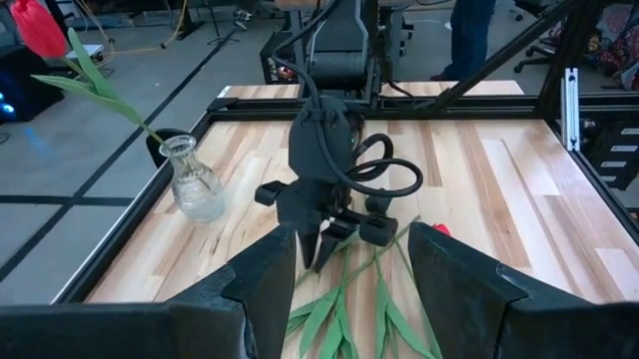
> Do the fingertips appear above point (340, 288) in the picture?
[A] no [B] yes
B
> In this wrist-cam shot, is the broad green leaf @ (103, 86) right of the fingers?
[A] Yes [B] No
B
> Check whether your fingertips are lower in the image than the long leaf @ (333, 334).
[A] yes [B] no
B
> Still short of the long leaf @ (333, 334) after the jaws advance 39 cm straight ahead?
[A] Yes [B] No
B
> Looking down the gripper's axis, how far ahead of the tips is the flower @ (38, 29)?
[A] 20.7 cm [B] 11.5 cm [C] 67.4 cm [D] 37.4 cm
A
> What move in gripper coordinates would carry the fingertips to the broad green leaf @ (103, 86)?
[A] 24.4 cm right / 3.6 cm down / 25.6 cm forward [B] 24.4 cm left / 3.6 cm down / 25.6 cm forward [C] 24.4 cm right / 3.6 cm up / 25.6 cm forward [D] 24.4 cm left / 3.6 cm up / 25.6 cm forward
D
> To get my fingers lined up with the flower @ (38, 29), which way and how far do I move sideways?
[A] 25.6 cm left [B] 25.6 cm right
A
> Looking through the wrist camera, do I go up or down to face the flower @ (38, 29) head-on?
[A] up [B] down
A
